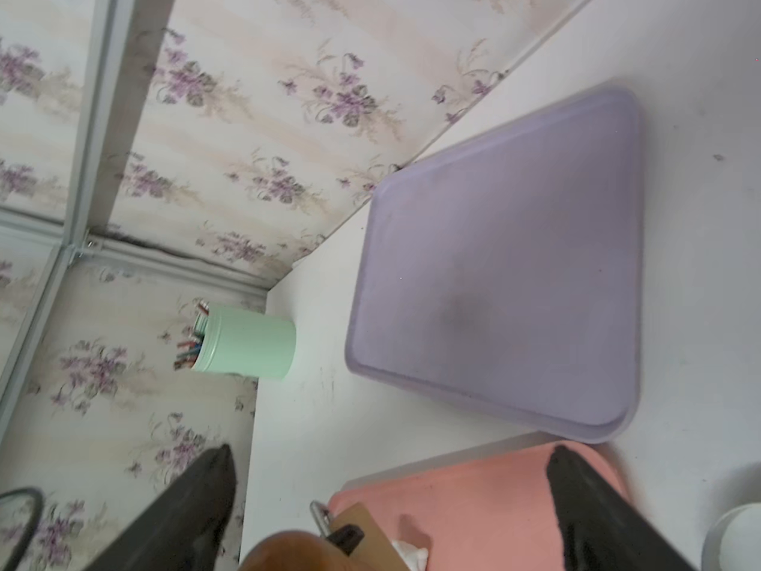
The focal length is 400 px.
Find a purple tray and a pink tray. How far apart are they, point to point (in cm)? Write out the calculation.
Purple tray: at (499, 292), depth ≈ 39.1 cm
Pink tray: at (475, 510), depth ≈ 34.8 cm
Gap across the image ≈ 17.3 cm
Depth gap = 39.1 − 34.8 = 4.3 cm
Total distance = √(gap across the image² + depth gap²) = √(17.3² + 4.3²) = 17.8 cm
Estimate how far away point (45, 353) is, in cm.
68.6
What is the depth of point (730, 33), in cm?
29.1
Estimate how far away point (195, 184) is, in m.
0.692
